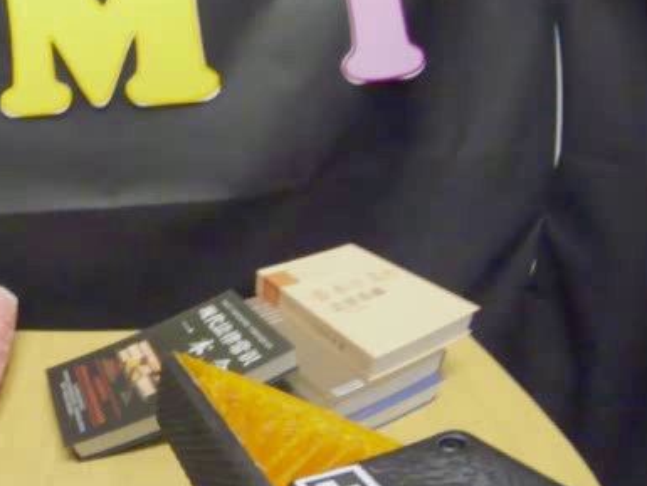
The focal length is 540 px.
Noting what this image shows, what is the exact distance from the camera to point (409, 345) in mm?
577

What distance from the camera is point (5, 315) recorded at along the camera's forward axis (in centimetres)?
62.0

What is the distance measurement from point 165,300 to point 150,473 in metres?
0.442

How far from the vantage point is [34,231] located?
0.769m

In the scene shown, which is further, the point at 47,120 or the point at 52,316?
the point at 52,316

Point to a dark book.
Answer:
[153,369]

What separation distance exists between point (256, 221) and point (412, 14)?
50.4 cm

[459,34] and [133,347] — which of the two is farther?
[459,34]

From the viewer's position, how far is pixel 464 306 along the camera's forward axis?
632 millimetres

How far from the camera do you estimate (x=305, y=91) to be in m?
0.868

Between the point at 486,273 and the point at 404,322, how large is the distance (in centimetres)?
62.9

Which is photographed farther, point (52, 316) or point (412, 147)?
point (412, 147)

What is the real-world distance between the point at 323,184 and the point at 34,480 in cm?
68.2

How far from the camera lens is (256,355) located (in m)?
0.580

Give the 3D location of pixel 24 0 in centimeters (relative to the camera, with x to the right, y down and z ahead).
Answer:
(-43.6, -42.7, 65.3)

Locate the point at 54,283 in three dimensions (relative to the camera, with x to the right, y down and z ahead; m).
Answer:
(-0.432, 0.087, 0.816)

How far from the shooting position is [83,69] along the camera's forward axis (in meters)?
0.727

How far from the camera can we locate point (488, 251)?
115.2 centimetres
